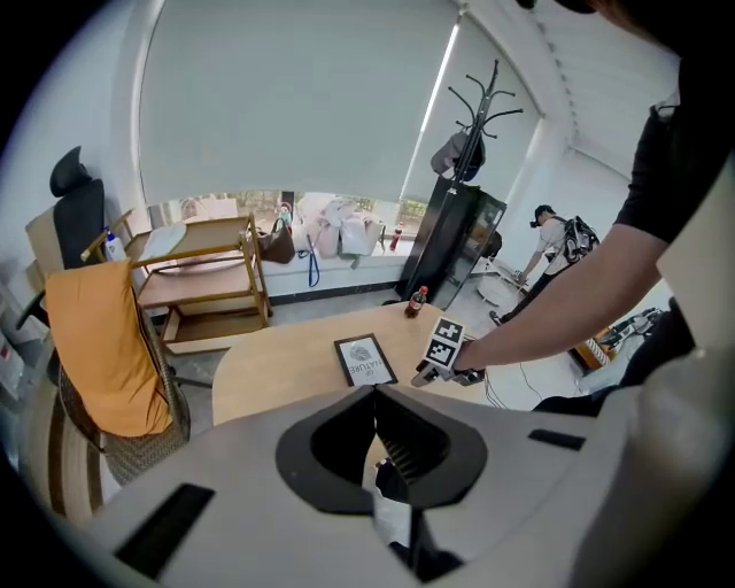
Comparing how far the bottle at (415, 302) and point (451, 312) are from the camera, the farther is point (451, 312).
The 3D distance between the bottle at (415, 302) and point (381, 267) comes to 74.6 centimeters.
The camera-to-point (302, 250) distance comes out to 104.8 centimeters.
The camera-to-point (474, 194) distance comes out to 84.6 centimeters.
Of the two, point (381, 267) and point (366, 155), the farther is point (381, 267).
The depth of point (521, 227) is 192.6 centimeters.
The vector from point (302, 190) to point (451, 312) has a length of 162.8 centimeters.
